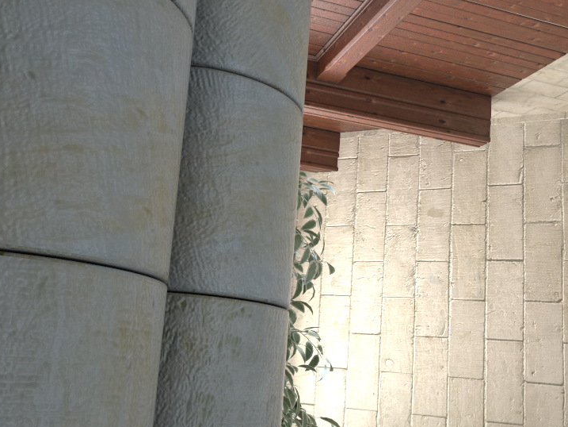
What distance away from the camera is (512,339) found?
229 inches

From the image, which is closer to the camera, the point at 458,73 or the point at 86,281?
the point at 86,281

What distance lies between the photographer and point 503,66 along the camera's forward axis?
17.3 feet

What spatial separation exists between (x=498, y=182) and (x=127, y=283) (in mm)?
5995

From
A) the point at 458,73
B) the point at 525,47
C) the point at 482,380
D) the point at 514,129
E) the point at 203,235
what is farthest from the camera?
the point at 514,129

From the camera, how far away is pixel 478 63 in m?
5.27

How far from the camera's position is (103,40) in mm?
537

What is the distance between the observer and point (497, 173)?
619 centimetres

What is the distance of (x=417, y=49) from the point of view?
512 cm

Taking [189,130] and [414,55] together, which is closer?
[189,130]

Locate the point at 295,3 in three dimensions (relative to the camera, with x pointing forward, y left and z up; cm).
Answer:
(81, -1, 24)

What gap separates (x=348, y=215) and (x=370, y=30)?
252 cm

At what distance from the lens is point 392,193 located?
6.60 m

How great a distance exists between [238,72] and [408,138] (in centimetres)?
607

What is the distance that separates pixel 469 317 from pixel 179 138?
5736 millimetres

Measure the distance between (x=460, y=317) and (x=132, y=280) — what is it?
19.1 ft

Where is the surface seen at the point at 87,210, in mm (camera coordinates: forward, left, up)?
(512, 142, 2)

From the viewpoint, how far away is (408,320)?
246 inches

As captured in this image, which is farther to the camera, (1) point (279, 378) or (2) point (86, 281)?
(1) point (279, 378)

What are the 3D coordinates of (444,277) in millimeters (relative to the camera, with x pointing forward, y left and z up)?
(6190, -1433, -568)

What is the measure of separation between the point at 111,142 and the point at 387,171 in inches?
246

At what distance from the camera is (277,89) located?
0.77 m

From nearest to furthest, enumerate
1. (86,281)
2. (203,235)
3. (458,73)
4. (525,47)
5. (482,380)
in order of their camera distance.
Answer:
(86,281) → (203,235) → (525,47) → (458,73) → (482,380)
